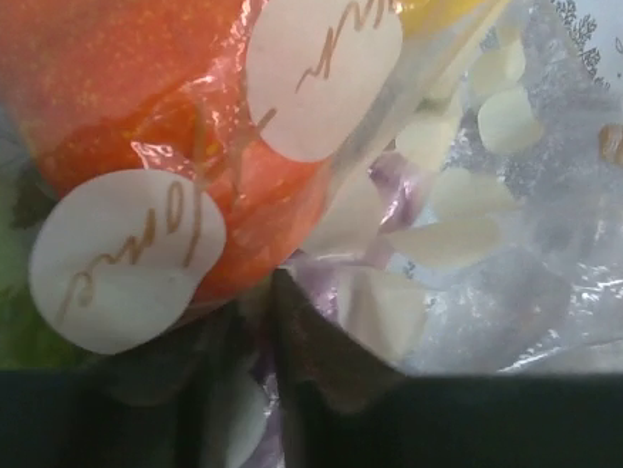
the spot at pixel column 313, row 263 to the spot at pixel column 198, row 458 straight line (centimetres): 8.4
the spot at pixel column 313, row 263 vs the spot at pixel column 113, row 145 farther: spot at pixel column 313, row 263
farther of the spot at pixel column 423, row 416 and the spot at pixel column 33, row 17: spot at pixel column 33, row 17
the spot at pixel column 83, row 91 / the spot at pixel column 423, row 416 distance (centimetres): 7.1
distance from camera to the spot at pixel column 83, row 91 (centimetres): 8.2
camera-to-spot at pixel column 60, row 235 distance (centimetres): 8.4
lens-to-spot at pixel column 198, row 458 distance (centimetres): 7.0
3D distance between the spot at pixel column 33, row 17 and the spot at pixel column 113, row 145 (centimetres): 2.4
